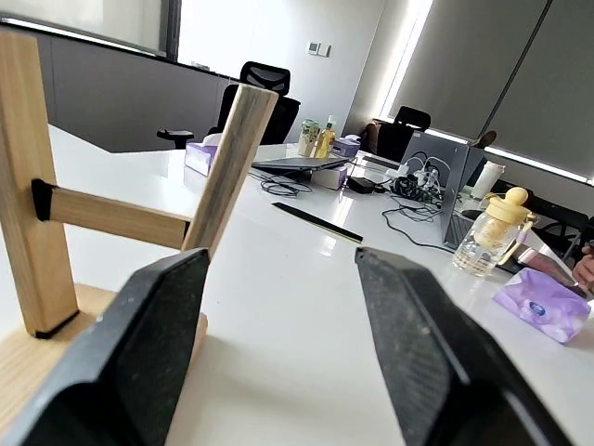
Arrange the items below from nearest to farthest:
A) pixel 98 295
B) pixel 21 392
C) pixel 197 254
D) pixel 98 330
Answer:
pixel 98 330 → pixel 197 254 → pixel 21 392 → pixel 98 295

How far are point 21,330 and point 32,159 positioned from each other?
13.7 cm

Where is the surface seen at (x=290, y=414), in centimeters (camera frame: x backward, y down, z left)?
(-21.0, 13.1, 0.1)

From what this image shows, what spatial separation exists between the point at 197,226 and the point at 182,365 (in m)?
0.103

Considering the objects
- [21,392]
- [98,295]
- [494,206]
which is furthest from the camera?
[494,206]

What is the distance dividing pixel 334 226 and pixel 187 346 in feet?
1.571

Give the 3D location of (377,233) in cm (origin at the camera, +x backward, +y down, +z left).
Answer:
(-57.8, -1.0, -17.5)

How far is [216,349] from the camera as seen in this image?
24.4 centimetres

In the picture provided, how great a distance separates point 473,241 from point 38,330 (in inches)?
24.34

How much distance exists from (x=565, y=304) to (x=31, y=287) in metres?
0.616

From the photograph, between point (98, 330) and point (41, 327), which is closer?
point (98, 330)

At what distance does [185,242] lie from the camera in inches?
6.90

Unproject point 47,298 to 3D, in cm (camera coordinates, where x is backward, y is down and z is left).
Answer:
(-20.1, 4.3, 17.5)

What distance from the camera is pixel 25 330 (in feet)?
0.695

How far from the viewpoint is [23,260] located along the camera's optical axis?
18.1 centimetres

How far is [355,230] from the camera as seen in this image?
560 millimetres

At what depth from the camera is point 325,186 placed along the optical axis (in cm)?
77.2

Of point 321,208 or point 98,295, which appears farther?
point 321,208

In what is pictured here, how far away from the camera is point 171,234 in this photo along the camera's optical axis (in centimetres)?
17.8

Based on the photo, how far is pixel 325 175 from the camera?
77.3 cm

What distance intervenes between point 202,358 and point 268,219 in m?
0.292

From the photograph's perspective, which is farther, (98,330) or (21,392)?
(21,392)

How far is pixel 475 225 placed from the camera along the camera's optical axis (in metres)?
0.528
